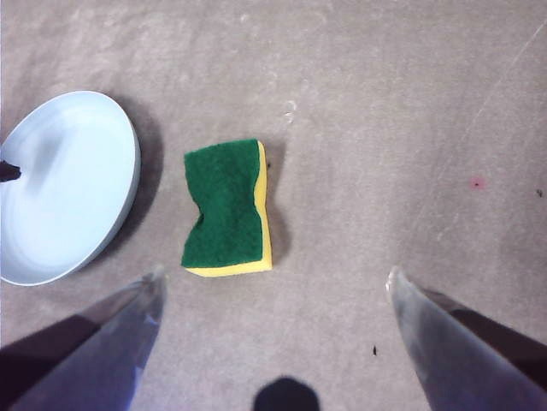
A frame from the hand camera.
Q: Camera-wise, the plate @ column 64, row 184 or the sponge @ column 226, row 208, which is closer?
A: The sponge.
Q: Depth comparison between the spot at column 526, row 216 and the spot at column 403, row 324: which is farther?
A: The spot at column 526, row 216.
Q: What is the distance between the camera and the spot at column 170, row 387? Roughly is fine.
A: ~30 centimetres.
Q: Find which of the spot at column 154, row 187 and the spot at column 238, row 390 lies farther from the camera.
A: The spot at column 154, row 187.
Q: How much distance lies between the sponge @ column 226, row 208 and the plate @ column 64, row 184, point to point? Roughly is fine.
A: ~22 centimetres.
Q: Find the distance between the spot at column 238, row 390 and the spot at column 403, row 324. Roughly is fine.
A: ~21 centimetres.
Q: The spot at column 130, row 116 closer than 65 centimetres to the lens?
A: Yes.
